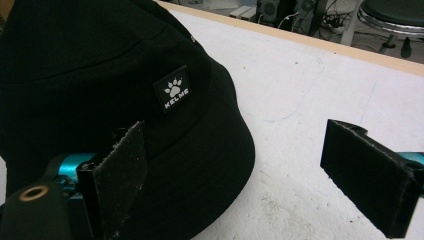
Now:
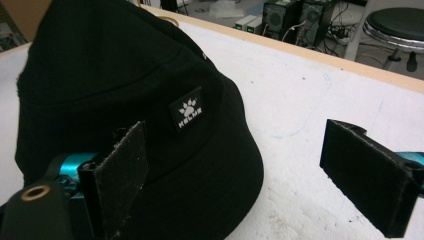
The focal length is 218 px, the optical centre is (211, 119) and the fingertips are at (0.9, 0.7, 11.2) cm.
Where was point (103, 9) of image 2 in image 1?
out of view
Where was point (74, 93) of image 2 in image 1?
[49, 70]
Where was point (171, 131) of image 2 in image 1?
[157, 112]
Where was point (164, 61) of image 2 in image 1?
[146, 37]
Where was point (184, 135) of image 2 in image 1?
[171, 116]
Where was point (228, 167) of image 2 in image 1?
[218, 150]
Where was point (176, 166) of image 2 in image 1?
[163, 148]
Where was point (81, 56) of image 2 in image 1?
[56, 31]
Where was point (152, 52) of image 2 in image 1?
[133, 28]
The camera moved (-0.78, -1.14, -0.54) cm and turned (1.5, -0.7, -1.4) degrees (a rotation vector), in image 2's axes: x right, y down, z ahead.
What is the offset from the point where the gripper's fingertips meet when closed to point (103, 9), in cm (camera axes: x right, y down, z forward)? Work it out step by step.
In image 1: out of view, so can't triangulate
Depth ≈ 15.1 cm
Right of the camera = (x − centre x) × depth / focal length = (103 − 211) × 15.1 / 218 = -7.5 cm
Down from the camera = (y − centre y) × depth / focal length = (9 − 119) × 15.1 / 218 = -7.6 cm
From the fingertips = (right, down, depth) − fingertips = (-7.5, -7.6, 15.1) − (0.9, 0.7, 11.2) = (-8.4, -8.3, 3.9) cm
Between the fingers? no
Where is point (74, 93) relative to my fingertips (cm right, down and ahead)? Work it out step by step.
In image 1: (49, 70)
Lens distortion: small
Corrected for the turn = (49, 70) rotated by (-1.5, 0.7, 1.4) degrees = (55, 73)
Shift in y = 73 − 93 = -20 px
Pixels from centre = 73 − 119 = -46 px
Depth = (focal length × move down − pixels from centre × move ahead) / shift = (218 × (-1.14) − (-46) × (-0.54)) / (-20) = (-248.52 − 24.84) / (-20) = -273.36 / (-20) = 13.7 cm
Right of the camera = (x − centre x) × depth / focal length = (74 − 211) × 13.7 / 218 = -8.6 cm
Down from the camera = (y − centre y) × depth / focal length = (93 − 119) × 13.7 / 218 = -1.6 cm
From the fingertips = (right, down, depth) − fingertips = (-8.6, -1.6, 13.7) − (0.9, 0.7, 11.2) = (-9.5, -2.3, 2.5) cm
Between the fingers? no
